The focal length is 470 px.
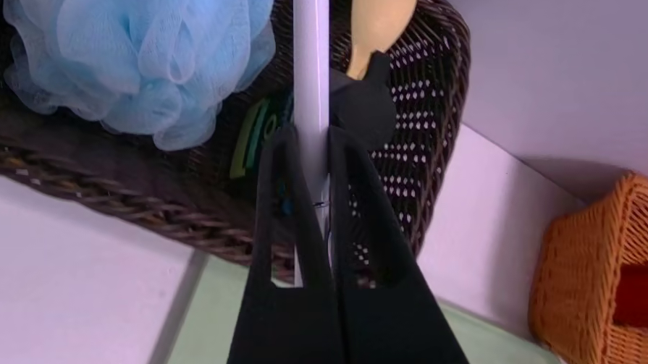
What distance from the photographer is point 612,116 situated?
1.243 feet

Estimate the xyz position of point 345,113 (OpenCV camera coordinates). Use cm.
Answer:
(0.9, -3.0, 20.5)

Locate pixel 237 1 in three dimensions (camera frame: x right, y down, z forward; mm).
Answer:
(-41, -85, 213)

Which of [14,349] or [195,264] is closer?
[14,349]

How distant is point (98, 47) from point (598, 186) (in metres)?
0.482

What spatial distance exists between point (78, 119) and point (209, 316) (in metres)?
0.155

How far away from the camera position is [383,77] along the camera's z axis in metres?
0.216

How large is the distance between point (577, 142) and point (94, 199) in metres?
0.395

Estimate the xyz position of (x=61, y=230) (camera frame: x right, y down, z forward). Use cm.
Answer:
(-16.1, 3.0, 27.3)

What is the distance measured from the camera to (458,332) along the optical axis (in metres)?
0.429

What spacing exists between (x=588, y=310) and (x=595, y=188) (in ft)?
0.456

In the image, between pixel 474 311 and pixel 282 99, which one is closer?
pixel 282 99

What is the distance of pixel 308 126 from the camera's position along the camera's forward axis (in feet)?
0.387

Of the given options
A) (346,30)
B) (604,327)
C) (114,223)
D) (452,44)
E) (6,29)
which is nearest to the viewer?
(6,29)

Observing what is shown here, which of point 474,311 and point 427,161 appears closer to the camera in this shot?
point 427,161

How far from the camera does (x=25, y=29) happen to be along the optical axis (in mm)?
189

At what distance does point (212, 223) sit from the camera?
0.221 meters

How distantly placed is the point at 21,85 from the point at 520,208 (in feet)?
1.460

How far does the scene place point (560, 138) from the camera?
0.430 metres

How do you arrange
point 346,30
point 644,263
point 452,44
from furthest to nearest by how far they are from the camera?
point 644,263, point 346,30, point 452,44

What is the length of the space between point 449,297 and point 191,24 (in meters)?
0.335

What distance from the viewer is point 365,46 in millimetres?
268

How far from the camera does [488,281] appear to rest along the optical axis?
0.457 m
